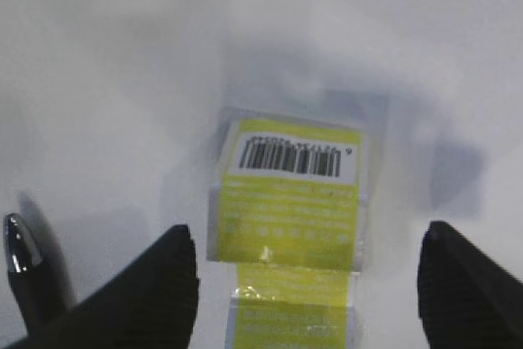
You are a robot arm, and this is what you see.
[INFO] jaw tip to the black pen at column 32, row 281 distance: 0.086 m.
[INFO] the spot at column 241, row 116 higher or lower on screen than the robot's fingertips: Higher.
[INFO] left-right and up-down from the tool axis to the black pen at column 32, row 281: Left 0.081 m and down 0.025 m.
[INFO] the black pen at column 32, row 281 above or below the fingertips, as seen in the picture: Below.
